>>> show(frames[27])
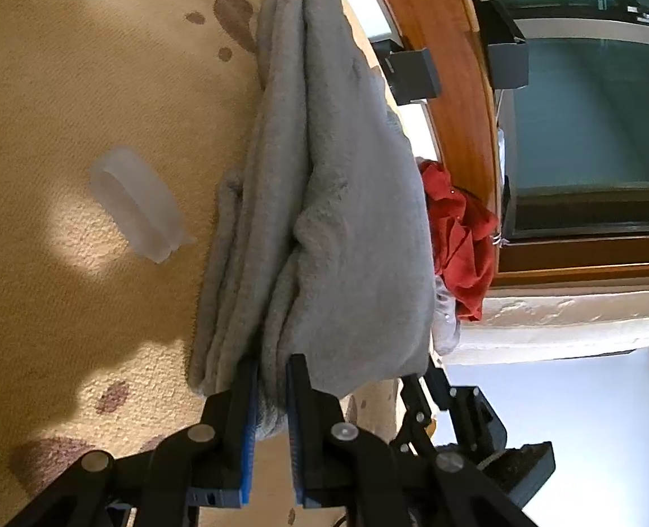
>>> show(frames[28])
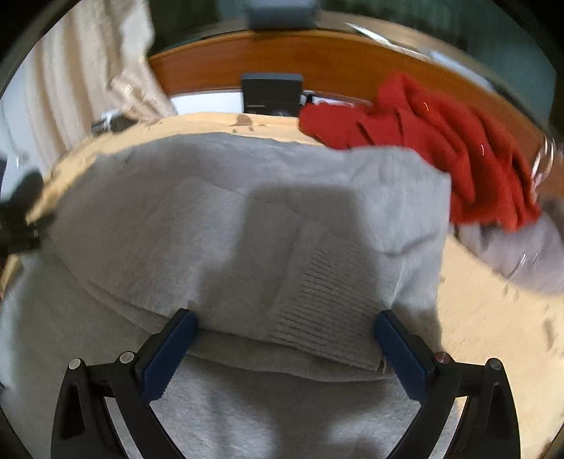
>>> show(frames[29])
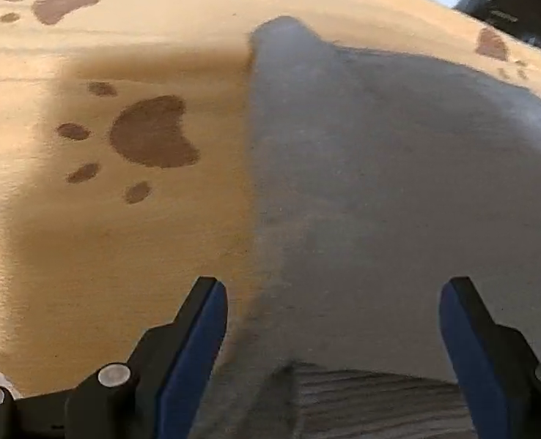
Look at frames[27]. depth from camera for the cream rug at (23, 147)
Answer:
I'd estimate 2.5 inches.
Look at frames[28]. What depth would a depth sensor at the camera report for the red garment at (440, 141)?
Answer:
About 5.1 inches.
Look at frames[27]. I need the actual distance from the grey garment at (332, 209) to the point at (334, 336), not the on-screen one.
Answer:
Just about 2.2 inches.
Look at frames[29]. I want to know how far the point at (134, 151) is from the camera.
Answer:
Roughly 7.2 inches from the viewpoint.
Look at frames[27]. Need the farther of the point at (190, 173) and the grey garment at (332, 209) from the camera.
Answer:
The grey garment at (332, 209) is farther.
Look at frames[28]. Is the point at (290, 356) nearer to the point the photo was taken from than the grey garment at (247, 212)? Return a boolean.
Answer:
True
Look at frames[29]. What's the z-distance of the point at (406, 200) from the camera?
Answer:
Estimated at 7.3 inches.
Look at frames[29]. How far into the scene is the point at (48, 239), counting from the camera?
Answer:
Estimated at 6.0 inches.
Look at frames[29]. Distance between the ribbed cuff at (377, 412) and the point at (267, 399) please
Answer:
Around 1.4 inches, point to point.
